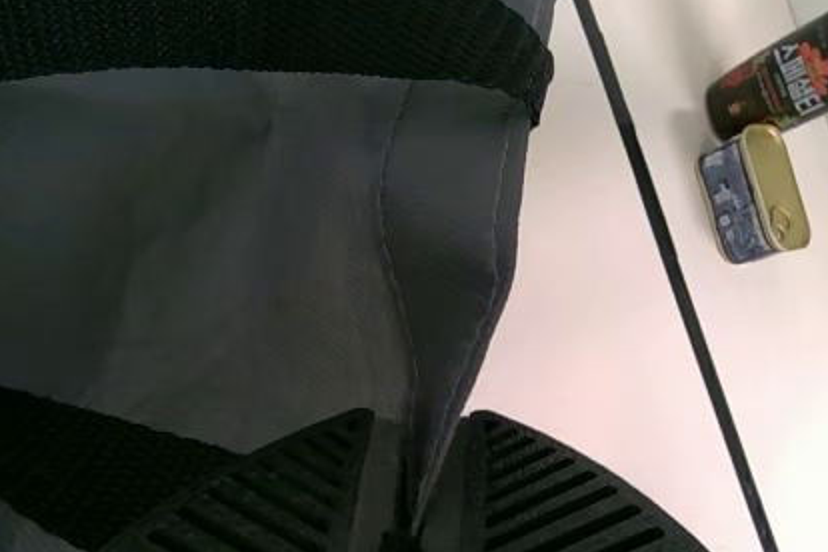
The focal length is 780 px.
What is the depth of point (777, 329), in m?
0.644
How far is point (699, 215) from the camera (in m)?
0.609
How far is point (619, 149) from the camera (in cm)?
56.7
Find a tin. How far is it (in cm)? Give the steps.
Pixel: (745, 177)
Endpoints: (735, 138), (769, 255)
Size in the image = √((769 − 735)² + (255 − 138)²) = 122 px
Physical size ≈ 9.1 cm
Depth = focal length × physical size / size in the image = 780 × 9.1 / 122 = 58.2 cm
